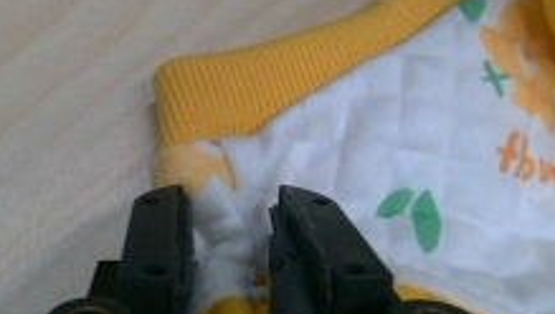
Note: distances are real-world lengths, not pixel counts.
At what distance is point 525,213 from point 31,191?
9.4cm

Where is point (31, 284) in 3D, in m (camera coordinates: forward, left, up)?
(0.099, 0.048, -0.025)

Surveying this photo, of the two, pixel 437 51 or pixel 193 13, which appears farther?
pixel 193 13

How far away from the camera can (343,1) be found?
0.158 metres

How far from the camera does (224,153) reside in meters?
0.100

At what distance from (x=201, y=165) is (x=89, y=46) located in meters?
0.052

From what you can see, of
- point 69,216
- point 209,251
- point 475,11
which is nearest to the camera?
point 209,251

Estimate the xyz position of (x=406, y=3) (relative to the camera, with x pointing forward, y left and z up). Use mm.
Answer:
(130, -27, 33)

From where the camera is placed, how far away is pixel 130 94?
0.125 metres

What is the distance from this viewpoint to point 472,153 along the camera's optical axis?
106mm

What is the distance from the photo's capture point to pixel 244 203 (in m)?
0.096

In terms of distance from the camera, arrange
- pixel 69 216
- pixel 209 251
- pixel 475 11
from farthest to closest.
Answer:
pixel 475 11 > pixel 69 216 > pixel 209 251

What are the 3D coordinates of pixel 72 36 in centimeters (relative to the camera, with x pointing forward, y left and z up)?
(12.8, 4.9, 2.9)

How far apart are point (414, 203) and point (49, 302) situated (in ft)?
0.227

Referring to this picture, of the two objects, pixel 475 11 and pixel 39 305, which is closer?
pixel 39 305

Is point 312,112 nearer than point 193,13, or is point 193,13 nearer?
point 312,112

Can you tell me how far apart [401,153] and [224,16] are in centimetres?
6.5

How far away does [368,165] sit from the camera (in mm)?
101

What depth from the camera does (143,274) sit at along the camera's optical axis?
68 mm

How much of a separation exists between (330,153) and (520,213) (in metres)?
0.034

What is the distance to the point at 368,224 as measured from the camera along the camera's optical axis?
9.4cm

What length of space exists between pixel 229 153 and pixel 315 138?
16 mm

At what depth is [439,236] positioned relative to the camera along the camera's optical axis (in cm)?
9.5
